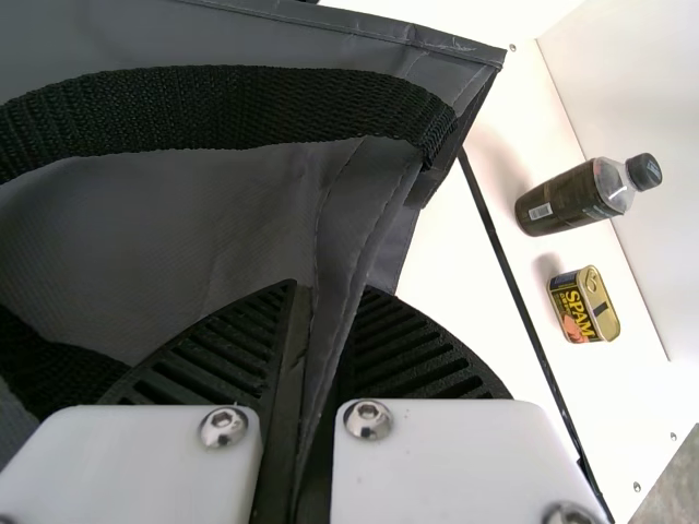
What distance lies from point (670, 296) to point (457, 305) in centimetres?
45.4

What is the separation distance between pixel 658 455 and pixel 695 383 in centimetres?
19.5

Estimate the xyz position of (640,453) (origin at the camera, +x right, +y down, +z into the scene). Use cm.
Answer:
(41.8, 28.5, 60.5)

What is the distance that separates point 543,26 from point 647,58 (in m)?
0.169

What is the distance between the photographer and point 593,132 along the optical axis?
714 mm

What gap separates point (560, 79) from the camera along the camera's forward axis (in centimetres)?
73.1

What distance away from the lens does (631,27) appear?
63.7 centimetres

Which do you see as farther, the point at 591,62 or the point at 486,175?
the point at 591,62

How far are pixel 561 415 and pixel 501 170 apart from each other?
0.333 meters

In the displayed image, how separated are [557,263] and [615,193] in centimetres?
14.6

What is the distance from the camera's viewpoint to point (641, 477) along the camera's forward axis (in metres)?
0.593

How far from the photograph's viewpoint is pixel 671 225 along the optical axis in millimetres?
668

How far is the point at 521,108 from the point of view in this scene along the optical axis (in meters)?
0.663

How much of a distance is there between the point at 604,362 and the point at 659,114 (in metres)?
0.385

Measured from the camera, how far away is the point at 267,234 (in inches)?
10.10

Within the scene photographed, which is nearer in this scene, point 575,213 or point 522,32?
point 575,213

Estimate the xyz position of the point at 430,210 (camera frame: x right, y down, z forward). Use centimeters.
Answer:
(9.6, -5.3, 50.6)

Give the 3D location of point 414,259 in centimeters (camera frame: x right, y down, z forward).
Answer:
(7.2, 0.5, 47.5)

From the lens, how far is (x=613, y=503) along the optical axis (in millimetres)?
548

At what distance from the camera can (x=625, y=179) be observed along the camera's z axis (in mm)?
491

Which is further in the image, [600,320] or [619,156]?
[619,156]
